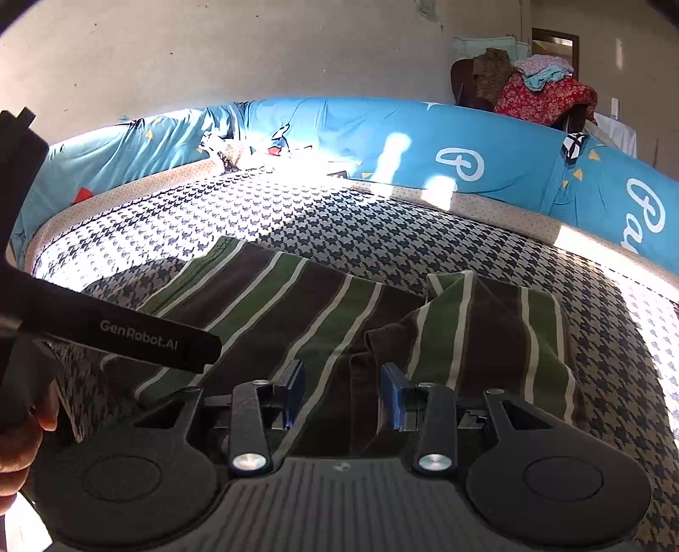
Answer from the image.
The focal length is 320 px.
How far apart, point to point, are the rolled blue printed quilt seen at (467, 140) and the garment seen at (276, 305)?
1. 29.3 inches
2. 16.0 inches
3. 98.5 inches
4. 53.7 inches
2

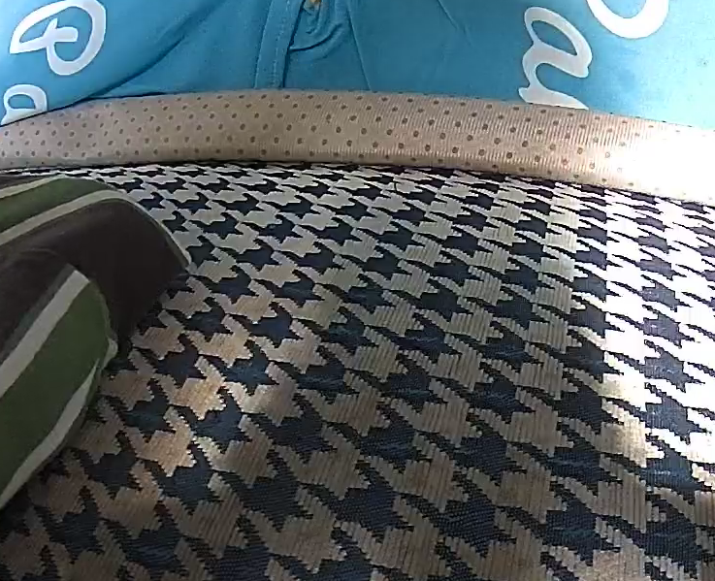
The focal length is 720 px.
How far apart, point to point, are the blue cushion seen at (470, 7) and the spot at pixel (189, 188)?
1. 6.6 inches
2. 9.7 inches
1

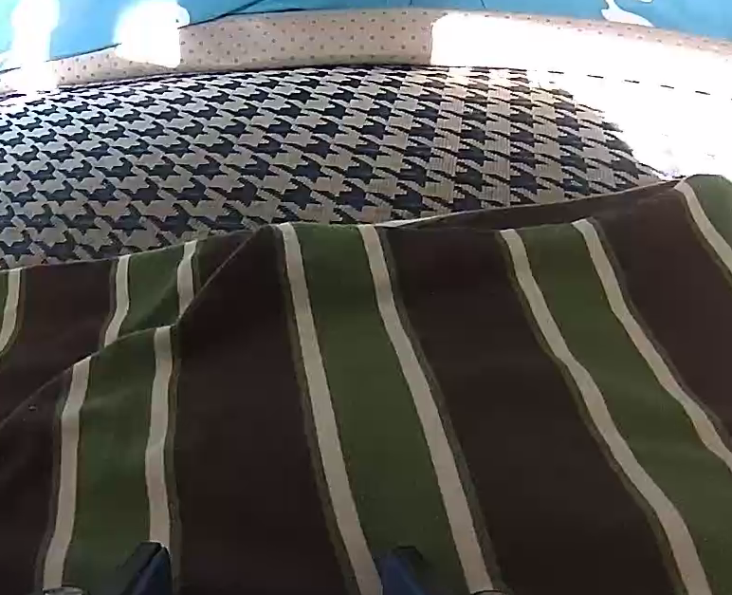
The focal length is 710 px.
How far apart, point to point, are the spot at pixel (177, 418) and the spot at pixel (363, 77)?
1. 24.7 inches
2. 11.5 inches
2

